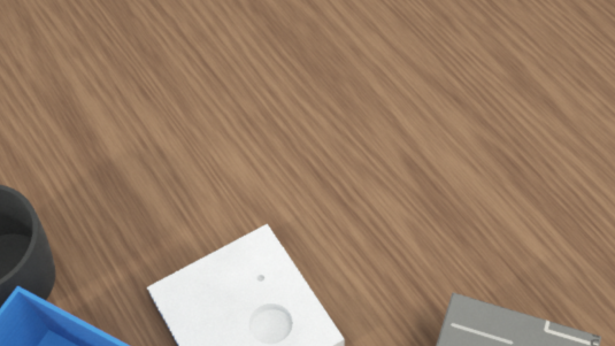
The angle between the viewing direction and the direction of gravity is 34°.
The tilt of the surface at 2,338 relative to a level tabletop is 90°.
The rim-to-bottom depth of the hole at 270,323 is 0.8 centimetres.
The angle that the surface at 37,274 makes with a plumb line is 6°.
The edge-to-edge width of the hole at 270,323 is 2.2 centimetres.
